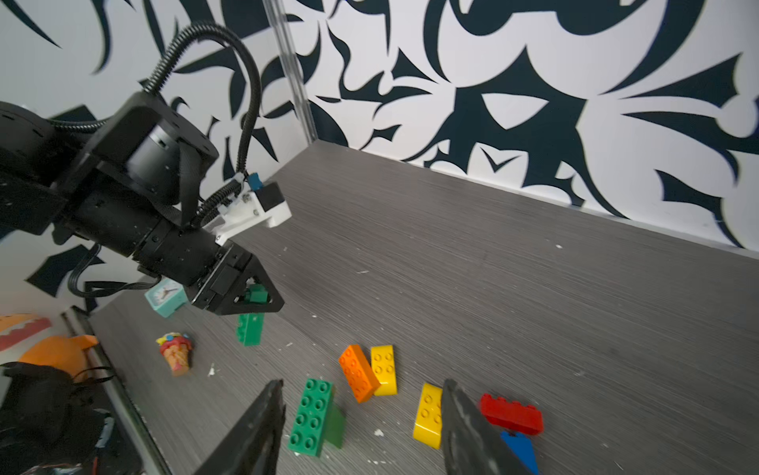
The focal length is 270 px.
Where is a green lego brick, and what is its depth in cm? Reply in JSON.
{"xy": [306, 434], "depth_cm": 27.2}
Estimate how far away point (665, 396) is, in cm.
32.2
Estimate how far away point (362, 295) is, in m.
0.477
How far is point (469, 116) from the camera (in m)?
0.585
